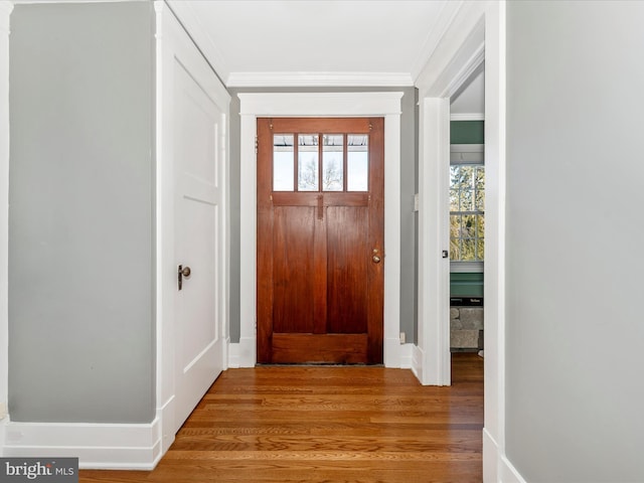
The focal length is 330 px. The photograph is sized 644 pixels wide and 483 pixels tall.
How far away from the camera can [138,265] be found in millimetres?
1578

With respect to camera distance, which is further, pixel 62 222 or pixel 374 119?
pixel 374 119

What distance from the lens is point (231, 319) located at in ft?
9.01

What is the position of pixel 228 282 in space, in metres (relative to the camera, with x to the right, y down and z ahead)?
(-0.76, 0.33, 2.73)

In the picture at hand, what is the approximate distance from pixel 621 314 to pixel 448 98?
2022mm

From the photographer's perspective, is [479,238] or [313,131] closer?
[313,131]

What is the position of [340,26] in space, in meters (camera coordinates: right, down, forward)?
(0.11, -1.30, 2.02)

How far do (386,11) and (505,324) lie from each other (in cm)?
176

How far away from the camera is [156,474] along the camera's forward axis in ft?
4.98

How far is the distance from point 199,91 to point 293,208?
107 centimetres

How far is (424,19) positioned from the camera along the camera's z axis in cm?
196

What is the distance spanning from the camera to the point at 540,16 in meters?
1.12

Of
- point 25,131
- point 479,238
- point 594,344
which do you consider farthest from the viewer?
point 479,238

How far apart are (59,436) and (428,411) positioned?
195cm

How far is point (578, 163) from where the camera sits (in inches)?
38.4

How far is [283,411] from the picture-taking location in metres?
2.05

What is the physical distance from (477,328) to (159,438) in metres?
2.70

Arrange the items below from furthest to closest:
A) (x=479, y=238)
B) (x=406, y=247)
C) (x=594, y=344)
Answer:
(x=479, y=238), (x=406, y=247), (x=594, y=344)

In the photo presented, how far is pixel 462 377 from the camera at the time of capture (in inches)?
101

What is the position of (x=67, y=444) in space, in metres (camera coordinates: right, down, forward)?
(-1.18, 0.94, 1.56)

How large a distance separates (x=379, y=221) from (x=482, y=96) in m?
1.57

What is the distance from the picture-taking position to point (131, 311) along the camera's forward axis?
5.18 ft

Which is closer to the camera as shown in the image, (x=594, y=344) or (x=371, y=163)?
(x=594, y=344)
